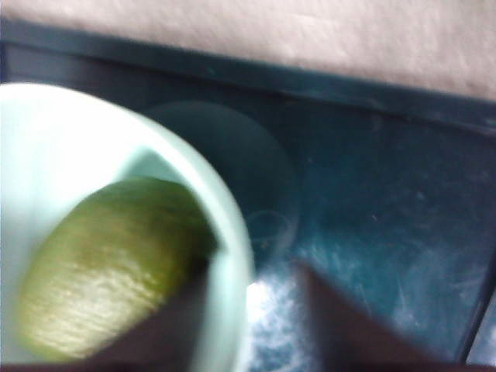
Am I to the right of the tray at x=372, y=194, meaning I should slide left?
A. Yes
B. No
B. No
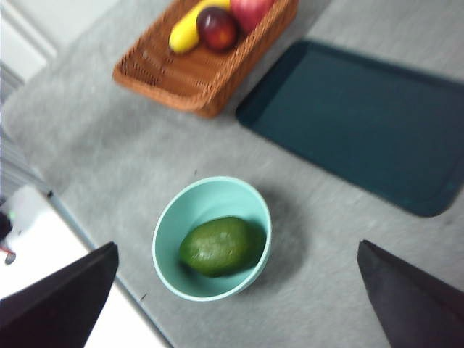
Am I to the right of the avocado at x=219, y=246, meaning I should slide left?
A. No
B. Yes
B. Yes
